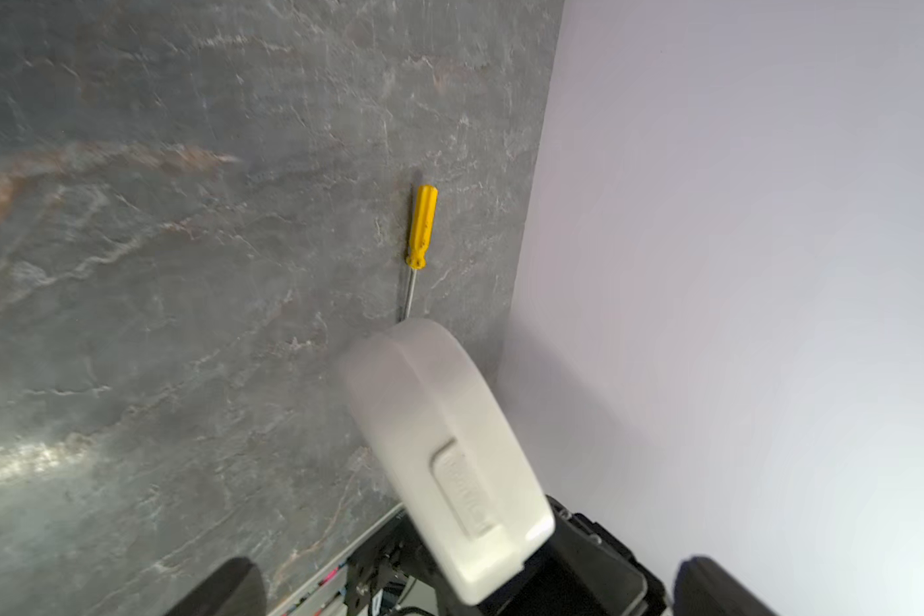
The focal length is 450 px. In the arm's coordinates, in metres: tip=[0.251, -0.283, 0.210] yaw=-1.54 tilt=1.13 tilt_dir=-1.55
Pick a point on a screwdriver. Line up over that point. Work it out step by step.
Screwdriver: pixel (427, 193)
Spot straight below the gripper: (3, 370)
Error right in the image: about 0.282 m
Error up in the image: about 0.010 m
Image right, in the arm's axes = (cos(yaw), sin(yaw)) = (cos(-1.54), sin(-1.54)) = (0.031, -1.000)
Image up, in the arm's axes = (-sin(yaw), cos(yaw)) = (1.000, 0.031)
Move = error right * image right + error up * image up = 0.282 * (0.031, -1.000) + 0.010 * (1.000, 0.031) = (0.019, -0.282) m
New position = tip + move = (0.251, -0.283) + (0.019, -0.282) = (0.270, -0.565) m
Distance to move = sqrt(0.019^2 + (-0.282)^2) = 0.283 m
Lined up before the move (within 0.02 m)? 0.283 >= 0.02, so no
